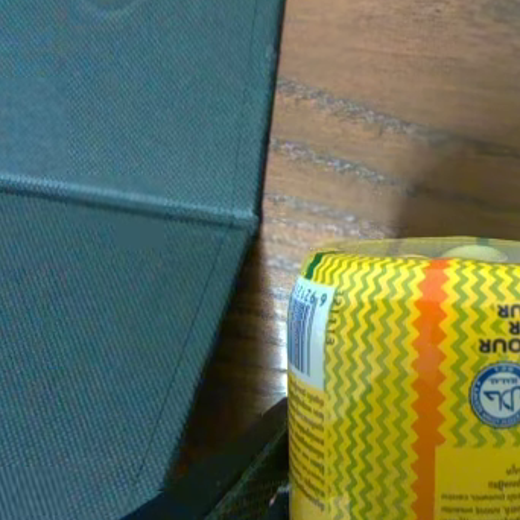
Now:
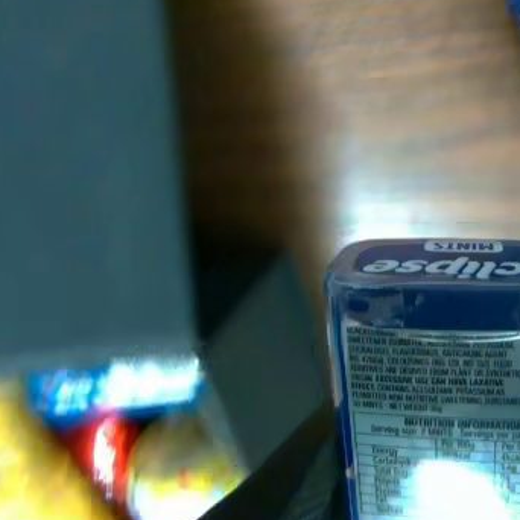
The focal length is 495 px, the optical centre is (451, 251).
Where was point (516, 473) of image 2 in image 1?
moved
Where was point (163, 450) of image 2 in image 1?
out of view
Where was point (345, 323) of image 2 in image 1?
moved
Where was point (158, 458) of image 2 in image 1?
out of view
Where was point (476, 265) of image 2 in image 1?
moved
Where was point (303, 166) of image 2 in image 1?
out of view
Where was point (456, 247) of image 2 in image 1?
moved
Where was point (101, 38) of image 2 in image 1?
out of view
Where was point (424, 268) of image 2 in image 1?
moved
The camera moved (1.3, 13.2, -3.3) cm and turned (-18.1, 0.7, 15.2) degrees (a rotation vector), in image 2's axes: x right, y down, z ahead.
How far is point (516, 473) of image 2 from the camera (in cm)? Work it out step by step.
Match in image 1: it moved, so can't triangulate
Estimated depth ≈ 7.6 cm
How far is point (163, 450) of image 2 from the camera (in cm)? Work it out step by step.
Match in image 1: out of view, so can't triangulate
Estimated depth ≈ 20.0 cm
